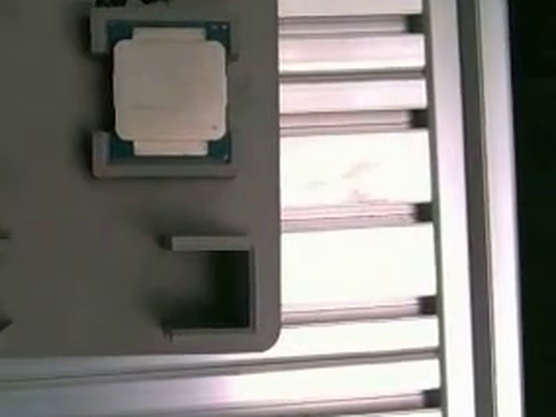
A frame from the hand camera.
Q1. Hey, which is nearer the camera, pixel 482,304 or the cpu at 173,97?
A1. Checking pixel 482,304 against the cpu at 173,97, the one with less depth is the cpu at 173,97.

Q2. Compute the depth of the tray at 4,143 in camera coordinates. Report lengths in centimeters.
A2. The tray at 4,143 has a depth from the camera of 29.9 centimetres.

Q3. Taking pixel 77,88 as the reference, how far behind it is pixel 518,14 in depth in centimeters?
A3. The additional distance from the camera to pixel 518,14, beyond pixel 77,88, is 96.1 centimetres.

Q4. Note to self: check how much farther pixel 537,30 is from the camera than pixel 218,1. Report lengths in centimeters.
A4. The offset in depth of pixel 537,30 relative to pixel 218,1 is 95.6 centimetres.

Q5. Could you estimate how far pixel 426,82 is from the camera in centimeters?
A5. Looking through the camera, pixel 426,82 is about 34.3 centimetres away.

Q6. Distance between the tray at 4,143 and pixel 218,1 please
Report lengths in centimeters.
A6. The segment joining the tray at 4,143 and pixel 218,1 has a length of 10.2 centimetres.

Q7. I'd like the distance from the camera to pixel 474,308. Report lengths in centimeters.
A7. Relative to the camera, pixel 474,308 sits at a depth of 34.2 centimetres.

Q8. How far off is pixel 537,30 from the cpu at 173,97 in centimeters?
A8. The 3D distance between the cpu at 173,97 and pixel 537,30 comes to 109.3 centimetres.

